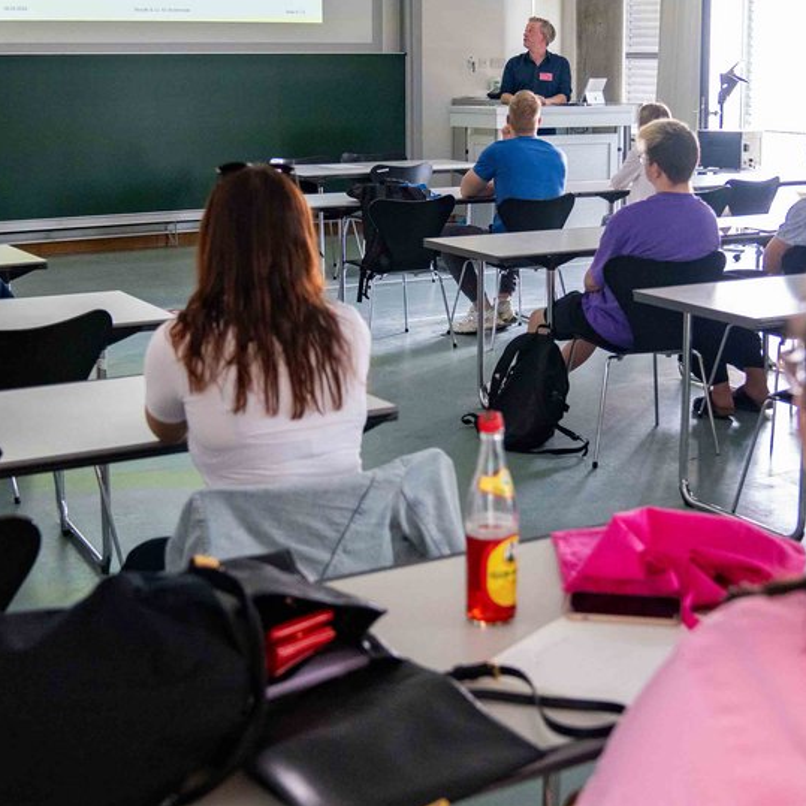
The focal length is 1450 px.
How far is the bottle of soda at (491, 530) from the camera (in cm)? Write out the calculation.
Edge pixels: (491, 410), (491, 625)
Real span ≈ 29.0 cm
Apparent span = 625 - 410 = 215 px
Distance from the camera = focal length · real span / apparent span = 1450 · 29.0 / 215 = 195.6 cm
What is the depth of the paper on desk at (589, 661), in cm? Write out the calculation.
Edge pixels: (493, 657), (661, 663)
Real span ≈ 21.2 cm
Apparent span = √((661 - 493)² + (663 - 657)²) = 168 px
Distance from the camera = focal length · real span / apparent span = 1450 · 21.2 / 168 = 183.0 cm
